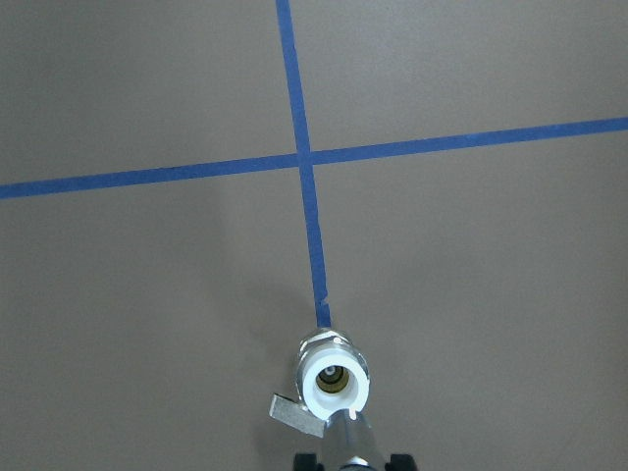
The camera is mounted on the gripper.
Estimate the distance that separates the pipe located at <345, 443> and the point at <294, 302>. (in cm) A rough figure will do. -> About 16 centimeters.
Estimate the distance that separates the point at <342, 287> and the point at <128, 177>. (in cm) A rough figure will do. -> About 17 centimeters.
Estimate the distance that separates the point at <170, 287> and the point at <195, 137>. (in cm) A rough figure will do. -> About 11 centimeters.
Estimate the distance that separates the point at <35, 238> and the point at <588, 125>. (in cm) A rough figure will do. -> About 41 centimeters.
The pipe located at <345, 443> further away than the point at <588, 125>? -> no
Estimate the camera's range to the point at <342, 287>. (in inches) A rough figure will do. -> Somewhere near 13 inches.
